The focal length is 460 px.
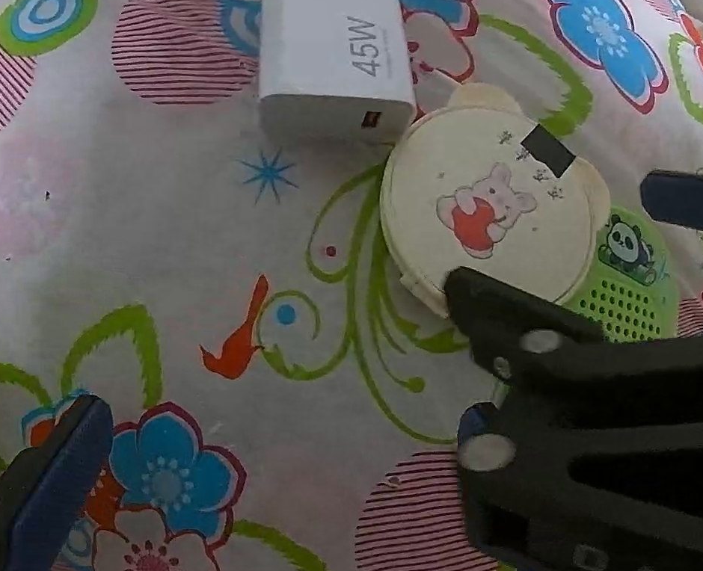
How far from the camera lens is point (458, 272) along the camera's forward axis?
0.12 metres

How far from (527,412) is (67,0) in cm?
20.7

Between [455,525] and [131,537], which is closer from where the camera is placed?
[131,537]

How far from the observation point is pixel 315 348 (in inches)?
5.22

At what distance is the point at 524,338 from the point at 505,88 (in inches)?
4.65

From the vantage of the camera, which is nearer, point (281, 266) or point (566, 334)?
point (566, 334)

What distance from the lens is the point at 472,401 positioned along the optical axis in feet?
0.46

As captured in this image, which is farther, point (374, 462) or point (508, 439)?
point (374, 462)

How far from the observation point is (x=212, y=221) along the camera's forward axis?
0.433 feet

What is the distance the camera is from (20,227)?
119 millimetres

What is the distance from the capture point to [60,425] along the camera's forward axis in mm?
85

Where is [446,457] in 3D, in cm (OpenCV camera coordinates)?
(3.1, 5.3, 13.5)

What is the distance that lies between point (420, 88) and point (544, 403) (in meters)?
0.12

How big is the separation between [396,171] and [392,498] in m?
0.10

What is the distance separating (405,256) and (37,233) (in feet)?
0.38

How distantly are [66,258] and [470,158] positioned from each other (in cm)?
13.1

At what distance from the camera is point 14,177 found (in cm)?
12.1

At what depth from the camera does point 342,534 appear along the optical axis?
126 millimetres

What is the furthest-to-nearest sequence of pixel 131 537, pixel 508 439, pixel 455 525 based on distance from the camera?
pixel 455 525
pixel 131 537
pixel 508 439

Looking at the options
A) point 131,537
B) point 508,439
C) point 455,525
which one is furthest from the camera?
point 455,525

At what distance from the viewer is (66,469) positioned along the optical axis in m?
0.08

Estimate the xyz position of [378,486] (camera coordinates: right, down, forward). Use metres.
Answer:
(0.010, 0.061, 0.130)

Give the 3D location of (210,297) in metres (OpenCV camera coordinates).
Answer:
(-0.041, 0.004, 0.129)
